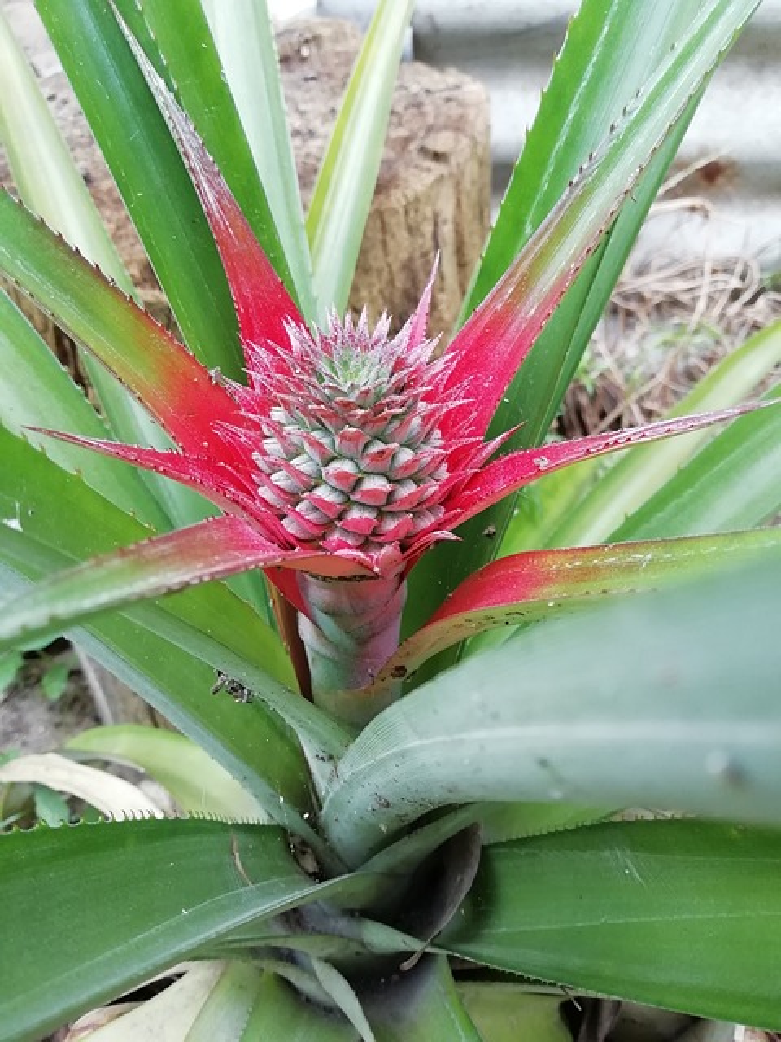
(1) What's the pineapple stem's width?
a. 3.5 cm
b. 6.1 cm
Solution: a
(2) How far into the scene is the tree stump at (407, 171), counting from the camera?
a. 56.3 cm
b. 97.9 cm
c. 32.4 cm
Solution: b
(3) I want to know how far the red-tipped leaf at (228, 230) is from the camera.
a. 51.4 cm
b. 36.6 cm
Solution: a
